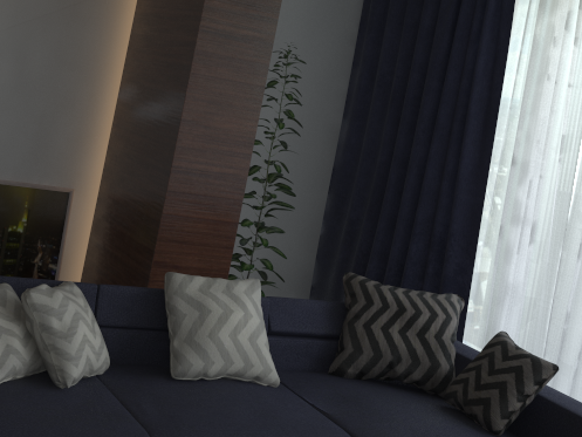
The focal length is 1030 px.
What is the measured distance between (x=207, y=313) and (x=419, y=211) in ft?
7.03

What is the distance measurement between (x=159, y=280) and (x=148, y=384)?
1401mm

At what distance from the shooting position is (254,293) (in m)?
4.66

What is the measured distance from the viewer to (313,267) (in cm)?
728

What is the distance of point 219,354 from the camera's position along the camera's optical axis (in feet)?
14.4

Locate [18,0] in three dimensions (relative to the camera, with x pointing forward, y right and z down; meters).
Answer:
(6.07, -1.63, -1.29)

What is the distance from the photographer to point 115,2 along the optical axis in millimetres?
6347

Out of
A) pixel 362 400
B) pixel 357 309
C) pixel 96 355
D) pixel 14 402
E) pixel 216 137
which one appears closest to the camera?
pixel 14 402

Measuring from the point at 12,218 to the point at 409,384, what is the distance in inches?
106

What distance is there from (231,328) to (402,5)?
9.93ft

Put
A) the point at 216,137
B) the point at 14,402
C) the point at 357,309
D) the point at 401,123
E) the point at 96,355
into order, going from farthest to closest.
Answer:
the point at 401,123 > the point at 216,137 > the point at 357,309 > the point at 96,355 > the point at 14,402

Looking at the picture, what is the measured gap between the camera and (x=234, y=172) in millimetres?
5681

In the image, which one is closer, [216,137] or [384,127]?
[216,137]

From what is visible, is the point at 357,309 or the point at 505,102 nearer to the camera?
the point at 357,309

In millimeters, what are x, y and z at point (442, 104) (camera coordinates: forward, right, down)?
(6128, 900, -670)

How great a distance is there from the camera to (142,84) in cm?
602

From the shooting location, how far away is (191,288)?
4.50 metres

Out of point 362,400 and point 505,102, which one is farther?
point 505,102

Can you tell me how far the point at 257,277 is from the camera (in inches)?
279

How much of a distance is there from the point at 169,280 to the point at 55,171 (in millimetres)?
2180

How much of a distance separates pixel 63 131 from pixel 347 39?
203 cm

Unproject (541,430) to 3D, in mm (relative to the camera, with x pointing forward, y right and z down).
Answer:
(4481, 1038, 862)

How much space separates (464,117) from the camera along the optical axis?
6.04m
